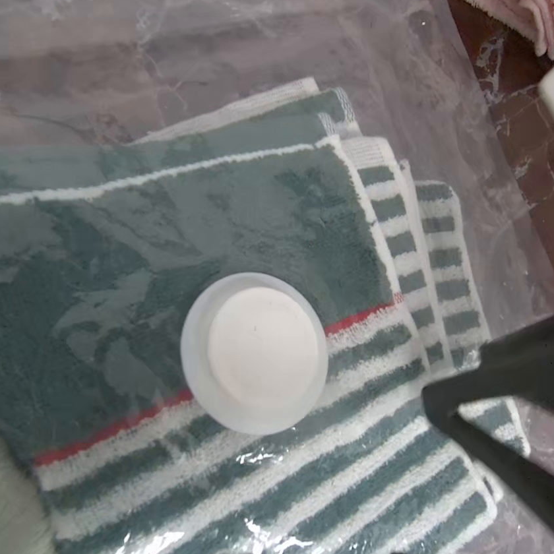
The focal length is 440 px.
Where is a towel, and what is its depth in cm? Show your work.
Location: (72, 244)
Endpoints: (11, 446), (413, 319)
Size in pixels = √((413 - 11)² + (446 - 319)²) = 422 px
True size ≈ 14.5 cm
Distance from the camera = focal length × true size / size in pixels = 440 × 14.5 / 422 = 15.1 cm
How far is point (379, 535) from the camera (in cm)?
17.4
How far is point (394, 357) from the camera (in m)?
0.18
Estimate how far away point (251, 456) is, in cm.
15.4
